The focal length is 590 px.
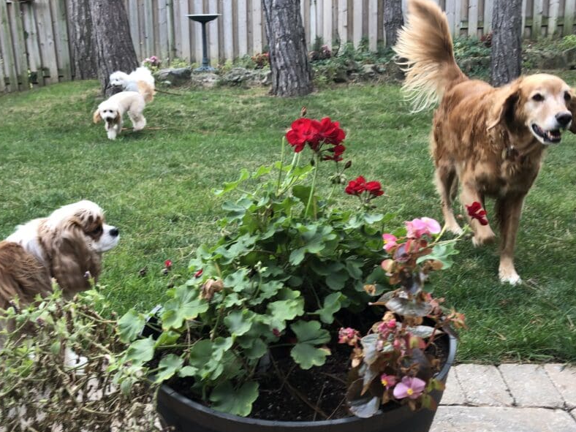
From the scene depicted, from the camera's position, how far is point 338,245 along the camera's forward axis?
6.73 ft

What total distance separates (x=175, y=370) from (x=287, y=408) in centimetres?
41

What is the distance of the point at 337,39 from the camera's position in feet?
36.1

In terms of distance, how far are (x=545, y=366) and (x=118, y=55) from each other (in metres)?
7.65

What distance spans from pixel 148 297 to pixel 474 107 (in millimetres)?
2452

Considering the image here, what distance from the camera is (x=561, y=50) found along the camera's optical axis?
31.5 ft

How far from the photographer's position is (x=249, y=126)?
7.95m

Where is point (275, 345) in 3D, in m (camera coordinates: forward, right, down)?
(1.88, -0.04, 0.41)

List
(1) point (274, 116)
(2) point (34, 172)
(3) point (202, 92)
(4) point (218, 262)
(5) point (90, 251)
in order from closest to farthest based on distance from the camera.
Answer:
(4) point (218, 262), (5) point (90, 251), (2) point (34, 172), (1) point (274, 116), (3) point (202, 92)

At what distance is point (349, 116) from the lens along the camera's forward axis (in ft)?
26.4

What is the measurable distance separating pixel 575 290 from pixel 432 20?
2348 mm

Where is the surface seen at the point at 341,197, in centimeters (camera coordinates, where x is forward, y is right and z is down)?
(528, 47, -16)

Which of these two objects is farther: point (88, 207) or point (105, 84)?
point (105, 84)

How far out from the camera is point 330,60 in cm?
1028

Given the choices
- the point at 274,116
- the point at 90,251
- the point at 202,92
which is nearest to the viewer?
the point at 90,251

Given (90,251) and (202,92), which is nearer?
(90,251)

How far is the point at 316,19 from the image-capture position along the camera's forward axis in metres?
11.0

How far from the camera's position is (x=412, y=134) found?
24.1ft

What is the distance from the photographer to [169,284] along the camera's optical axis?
238 cm

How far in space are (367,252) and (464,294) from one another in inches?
66.9

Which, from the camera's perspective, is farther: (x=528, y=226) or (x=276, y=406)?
(x=528, y=226)

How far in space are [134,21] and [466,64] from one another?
6.28 m

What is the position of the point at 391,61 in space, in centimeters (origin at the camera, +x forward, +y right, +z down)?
(979, 169, -254)
